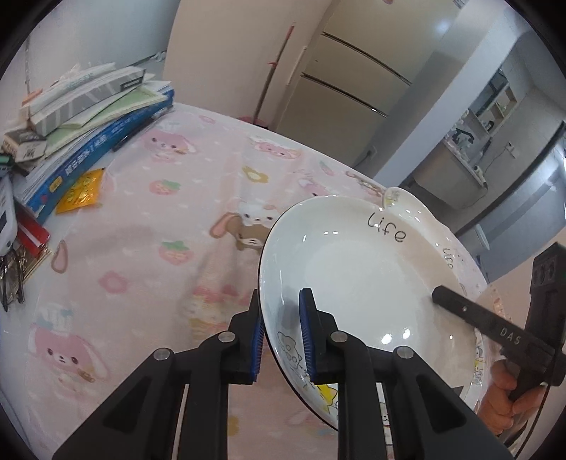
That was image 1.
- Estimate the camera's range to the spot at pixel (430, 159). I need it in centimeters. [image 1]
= 126.2
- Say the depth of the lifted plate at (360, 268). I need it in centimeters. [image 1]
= 17.6
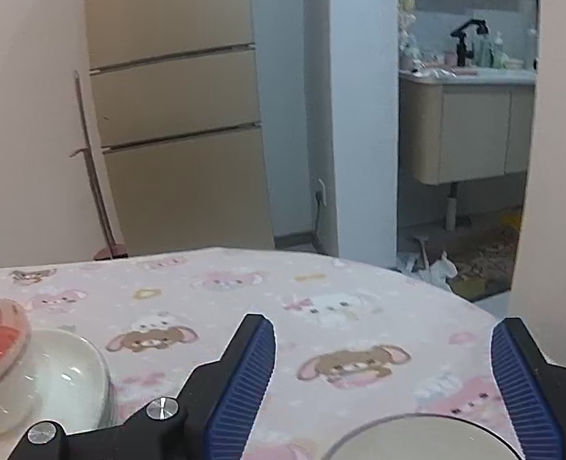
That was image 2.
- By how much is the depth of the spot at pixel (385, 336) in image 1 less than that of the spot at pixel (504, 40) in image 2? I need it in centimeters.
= 163.6
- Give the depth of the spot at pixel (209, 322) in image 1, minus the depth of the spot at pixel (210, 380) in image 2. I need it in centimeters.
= 6.1
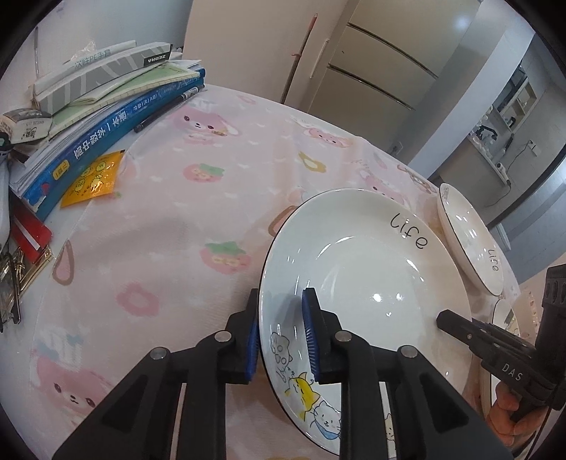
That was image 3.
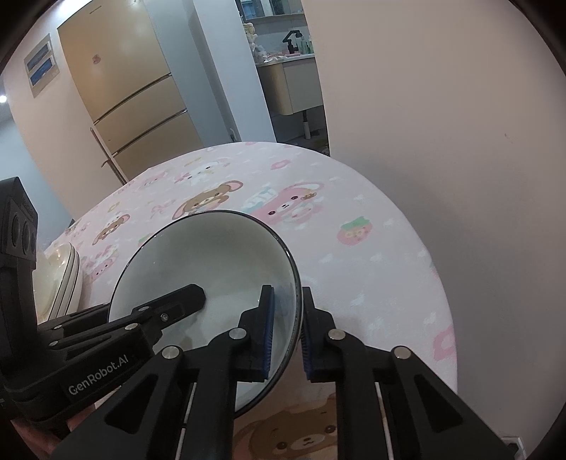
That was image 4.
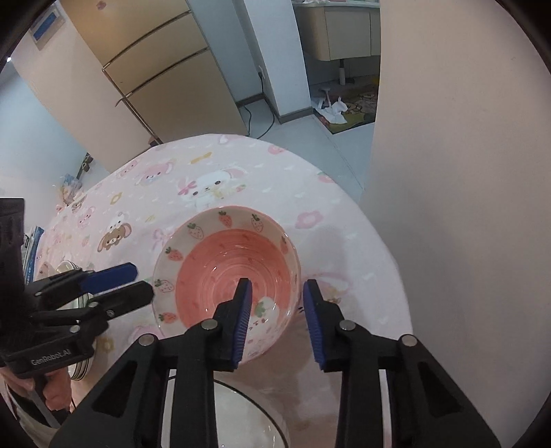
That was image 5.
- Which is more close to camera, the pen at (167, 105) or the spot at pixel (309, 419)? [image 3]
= spot at pixel (309, 419)
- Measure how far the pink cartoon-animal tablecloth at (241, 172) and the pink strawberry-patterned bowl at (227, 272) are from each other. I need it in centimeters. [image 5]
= 13.1
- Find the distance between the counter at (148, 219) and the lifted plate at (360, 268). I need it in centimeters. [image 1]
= 19.7
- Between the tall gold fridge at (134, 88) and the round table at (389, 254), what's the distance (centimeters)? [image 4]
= 132.1
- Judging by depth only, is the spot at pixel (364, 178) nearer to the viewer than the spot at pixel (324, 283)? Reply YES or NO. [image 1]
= NO
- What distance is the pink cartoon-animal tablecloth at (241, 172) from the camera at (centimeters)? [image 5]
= 26.0
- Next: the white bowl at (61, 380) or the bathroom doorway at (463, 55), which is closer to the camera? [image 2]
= white bowl
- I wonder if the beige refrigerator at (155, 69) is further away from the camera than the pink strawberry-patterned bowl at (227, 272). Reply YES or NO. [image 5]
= YES
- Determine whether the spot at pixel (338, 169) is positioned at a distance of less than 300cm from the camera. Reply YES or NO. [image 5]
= YES
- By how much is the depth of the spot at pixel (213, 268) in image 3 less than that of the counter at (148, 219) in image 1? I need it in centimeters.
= 4.7
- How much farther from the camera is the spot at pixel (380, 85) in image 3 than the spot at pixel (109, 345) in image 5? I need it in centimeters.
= 57.3
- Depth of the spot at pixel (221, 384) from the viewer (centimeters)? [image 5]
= 10.7
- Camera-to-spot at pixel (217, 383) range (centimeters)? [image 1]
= 5.5
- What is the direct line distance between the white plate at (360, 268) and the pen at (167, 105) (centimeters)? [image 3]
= 26.8
